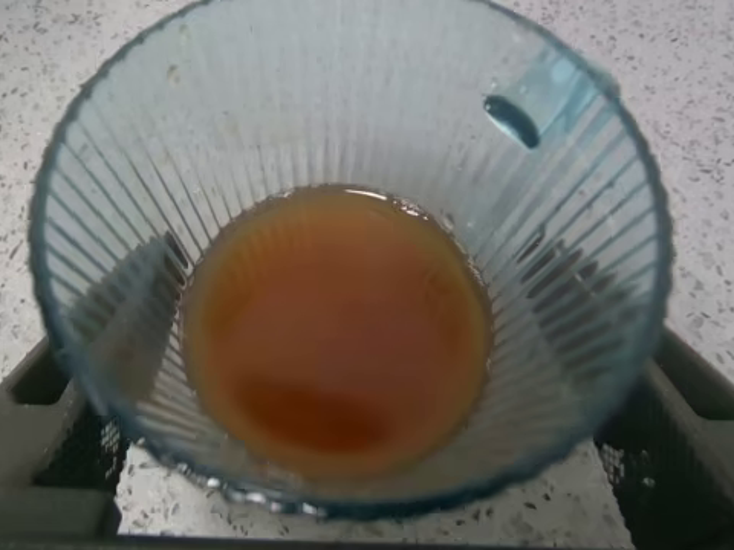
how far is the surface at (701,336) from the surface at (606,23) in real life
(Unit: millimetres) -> 160 mm
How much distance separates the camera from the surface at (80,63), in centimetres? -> 21.4 cm
